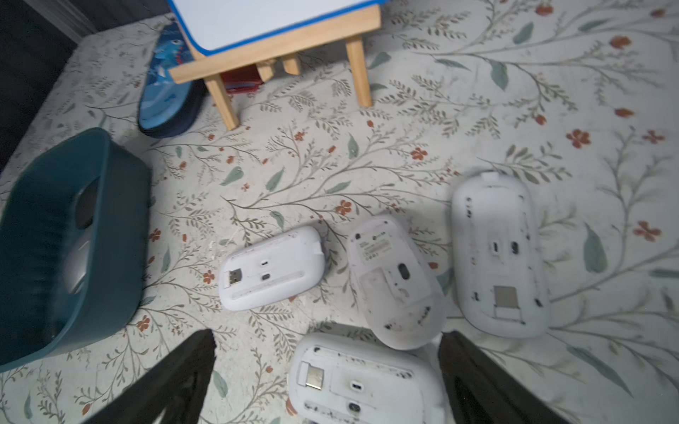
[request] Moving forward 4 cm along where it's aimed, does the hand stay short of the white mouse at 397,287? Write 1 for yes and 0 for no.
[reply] 1
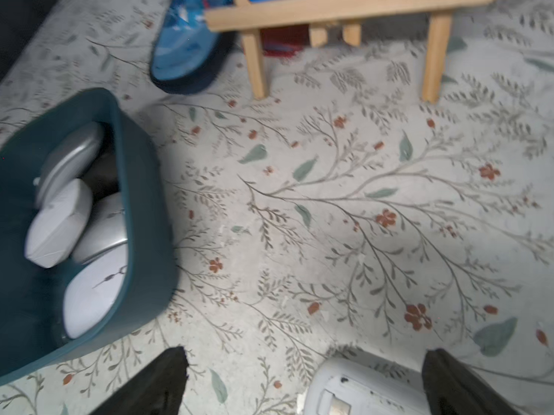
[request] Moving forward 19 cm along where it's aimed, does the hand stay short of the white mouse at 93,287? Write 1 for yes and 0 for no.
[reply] 0
